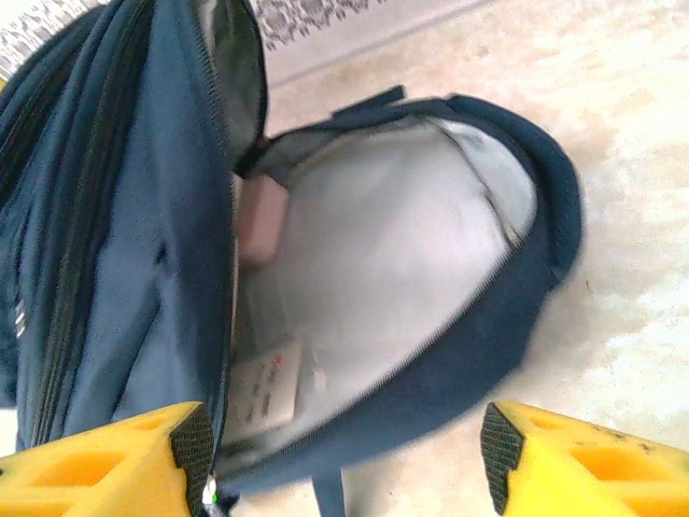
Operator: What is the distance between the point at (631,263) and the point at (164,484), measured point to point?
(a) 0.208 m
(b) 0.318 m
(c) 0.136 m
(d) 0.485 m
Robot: b
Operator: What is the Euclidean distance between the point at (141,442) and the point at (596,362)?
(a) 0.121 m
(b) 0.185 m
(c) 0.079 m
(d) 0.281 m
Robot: d
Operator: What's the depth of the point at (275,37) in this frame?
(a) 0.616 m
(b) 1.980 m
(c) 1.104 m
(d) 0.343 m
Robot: a
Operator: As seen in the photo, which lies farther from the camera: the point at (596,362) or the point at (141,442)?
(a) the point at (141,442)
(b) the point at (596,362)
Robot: b
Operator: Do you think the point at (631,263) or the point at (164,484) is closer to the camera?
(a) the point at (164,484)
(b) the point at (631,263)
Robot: a
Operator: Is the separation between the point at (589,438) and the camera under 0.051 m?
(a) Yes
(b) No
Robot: b
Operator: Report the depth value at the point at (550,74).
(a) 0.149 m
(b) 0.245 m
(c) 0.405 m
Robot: c
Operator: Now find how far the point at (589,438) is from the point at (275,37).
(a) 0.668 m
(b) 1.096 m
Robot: a
